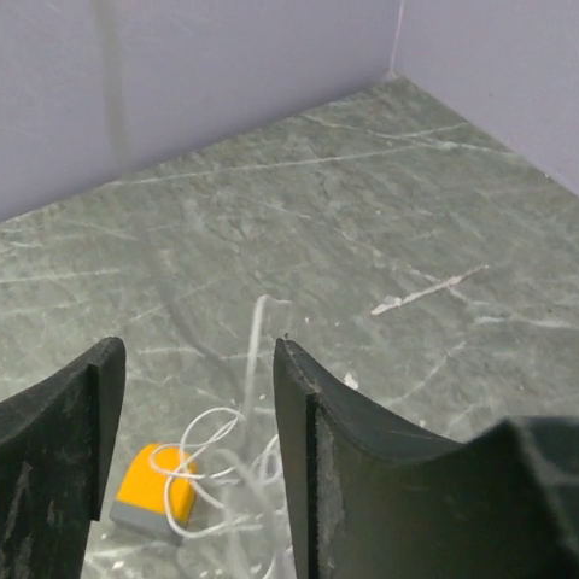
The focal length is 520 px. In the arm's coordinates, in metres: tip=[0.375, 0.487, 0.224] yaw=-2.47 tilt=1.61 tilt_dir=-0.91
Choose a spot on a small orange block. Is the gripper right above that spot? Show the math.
Small orange block: pixel (153, 489)
Where the gripper would land: (252, 562)
Offset right in the image ≈ -0.057 m
Offset up in the image ≈ 0.036 m
Image right, in the arm's axes = (cos(yaw), sin(yaw)) = (cos(-2.47), sin(-2.47)) = (-0.783, -0.622)
Image up, in the arm's axes = (-sin(yaw), cos(yaw)) = (0.622, -0.783)
Move = offset right × image right + offset up × image up = -0.057 × (-0.783, -0.622) + 0.036 × (0.622, -0.783) = (0.067, 0.007) m
Goal = tip + move = (0.375, 0.487) + (0.067, 0.007) = (0.442, 0.494) m
Length of the move = √(0.067² + 0.007²) = 0.067 m
Lined up (within 0.02 m)? 0.067 ≥ 0.02, so no
